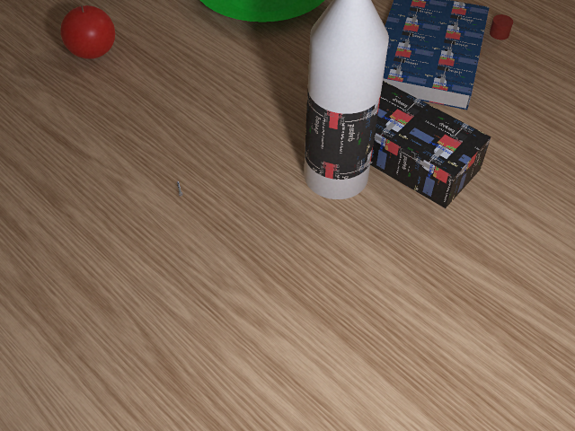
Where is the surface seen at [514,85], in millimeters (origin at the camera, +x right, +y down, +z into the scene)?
(347, -198, 1125)

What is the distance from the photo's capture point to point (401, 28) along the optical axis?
1.165 meters

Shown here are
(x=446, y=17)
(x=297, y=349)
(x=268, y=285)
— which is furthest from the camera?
(x=446, y=17)

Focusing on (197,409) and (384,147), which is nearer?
(197,409)

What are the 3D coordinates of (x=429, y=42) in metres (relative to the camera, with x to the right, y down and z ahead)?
(0.220, -0.269, 1.143)

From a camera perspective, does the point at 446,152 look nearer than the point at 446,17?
Yes

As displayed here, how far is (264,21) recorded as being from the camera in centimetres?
118.3

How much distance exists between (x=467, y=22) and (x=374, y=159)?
335mm

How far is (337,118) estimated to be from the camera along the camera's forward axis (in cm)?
86.4

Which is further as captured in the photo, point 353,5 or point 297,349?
point 297,349

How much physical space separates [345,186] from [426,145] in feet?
0.385

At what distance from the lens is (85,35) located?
1096 millimetres

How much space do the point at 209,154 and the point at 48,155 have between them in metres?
0.224

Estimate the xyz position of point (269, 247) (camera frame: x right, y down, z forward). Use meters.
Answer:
(-0.023, 0.040, 0.927)

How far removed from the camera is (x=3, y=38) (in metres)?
1.181

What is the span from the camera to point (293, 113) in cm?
108.0

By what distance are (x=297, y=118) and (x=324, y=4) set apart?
0.928 ft

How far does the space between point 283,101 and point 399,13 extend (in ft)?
0.855

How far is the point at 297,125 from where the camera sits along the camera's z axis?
106.5 cm

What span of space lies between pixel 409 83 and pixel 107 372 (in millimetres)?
594

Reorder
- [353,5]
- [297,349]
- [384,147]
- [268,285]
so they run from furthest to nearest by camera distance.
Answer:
[384,147] > [268,285] > [297,349] > [353,5]

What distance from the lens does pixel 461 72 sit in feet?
3.608

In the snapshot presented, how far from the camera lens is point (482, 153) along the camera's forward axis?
3.197ft
